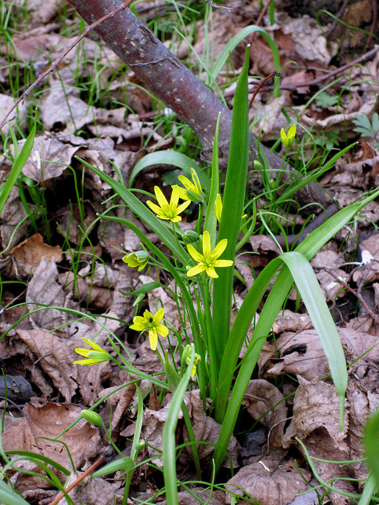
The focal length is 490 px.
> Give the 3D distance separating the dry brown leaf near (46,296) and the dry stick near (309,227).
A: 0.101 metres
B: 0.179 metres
B
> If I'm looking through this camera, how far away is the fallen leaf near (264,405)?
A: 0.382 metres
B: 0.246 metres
B
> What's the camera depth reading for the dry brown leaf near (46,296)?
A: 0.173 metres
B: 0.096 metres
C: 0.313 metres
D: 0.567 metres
C
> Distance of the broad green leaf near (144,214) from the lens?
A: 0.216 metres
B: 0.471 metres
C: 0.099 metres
A
